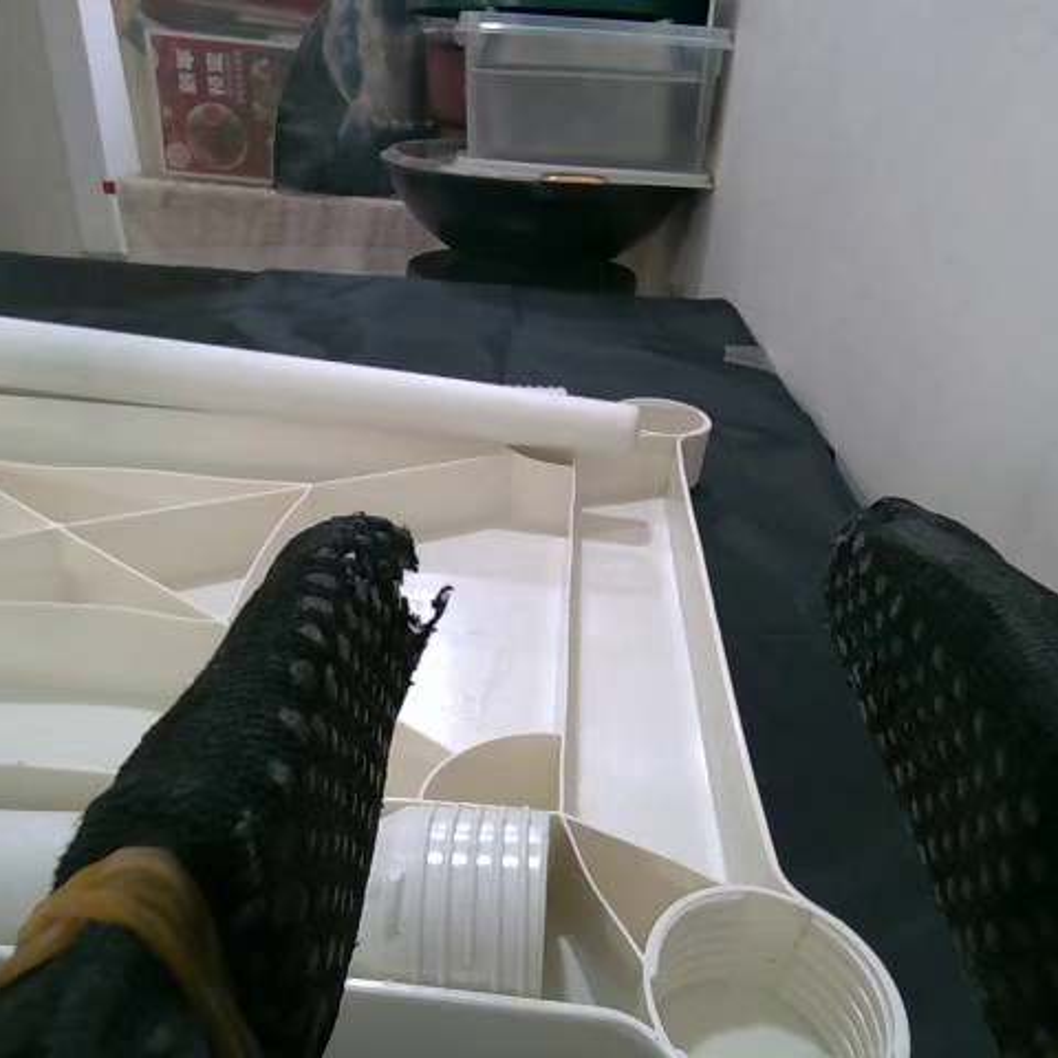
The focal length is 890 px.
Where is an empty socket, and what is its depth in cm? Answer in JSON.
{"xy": [768, 1003], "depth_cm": 19.6}
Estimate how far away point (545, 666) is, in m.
0.304
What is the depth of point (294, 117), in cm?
119.9
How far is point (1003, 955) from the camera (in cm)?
6.8
